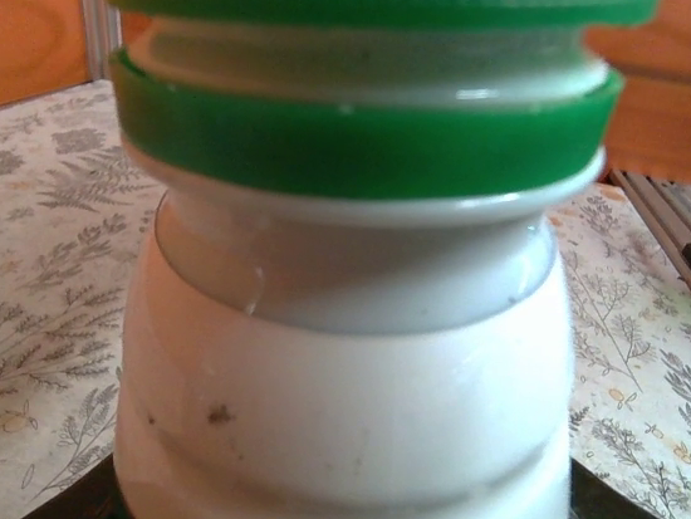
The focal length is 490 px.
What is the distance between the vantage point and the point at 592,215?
515 millimetres

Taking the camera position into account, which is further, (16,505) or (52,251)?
(52,251)

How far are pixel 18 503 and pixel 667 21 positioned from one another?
0.71 metres

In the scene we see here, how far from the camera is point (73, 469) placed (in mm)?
200

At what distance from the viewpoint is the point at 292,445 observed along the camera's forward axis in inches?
1.62

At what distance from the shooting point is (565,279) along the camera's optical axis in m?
0.40

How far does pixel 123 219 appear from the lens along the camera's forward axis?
37.1cm

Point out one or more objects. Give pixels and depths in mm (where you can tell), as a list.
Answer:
- white bottle [344,406]: 42 mm
- green ring [357,142]

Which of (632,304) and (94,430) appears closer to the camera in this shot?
(94,430)

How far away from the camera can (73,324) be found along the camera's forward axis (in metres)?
0.27

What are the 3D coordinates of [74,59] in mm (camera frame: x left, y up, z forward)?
(388, 286, 680)

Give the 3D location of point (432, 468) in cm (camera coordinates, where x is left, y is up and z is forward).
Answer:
(-0.7, -1.8, 4.2)

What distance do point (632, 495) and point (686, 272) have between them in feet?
0.91

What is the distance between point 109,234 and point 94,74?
0.49m

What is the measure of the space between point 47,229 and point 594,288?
41.6cm

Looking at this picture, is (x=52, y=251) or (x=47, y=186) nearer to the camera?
(x=52, y=251)

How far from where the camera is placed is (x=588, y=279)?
0.40 meters

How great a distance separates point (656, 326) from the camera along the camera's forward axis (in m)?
0.36
